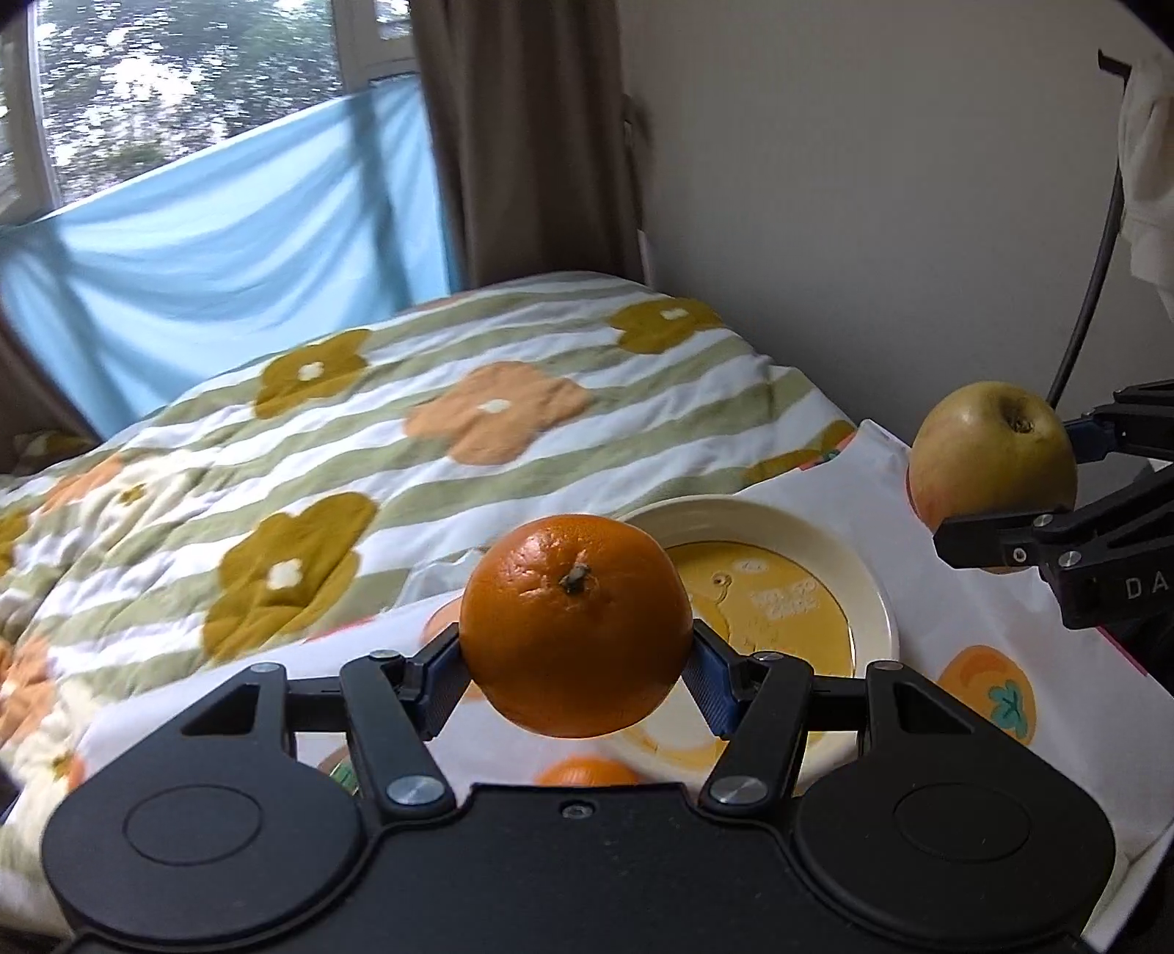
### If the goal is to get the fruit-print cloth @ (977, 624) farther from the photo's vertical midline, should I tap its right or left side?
left

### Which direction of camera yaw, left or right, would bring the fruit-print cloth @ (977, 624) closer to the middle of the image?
right

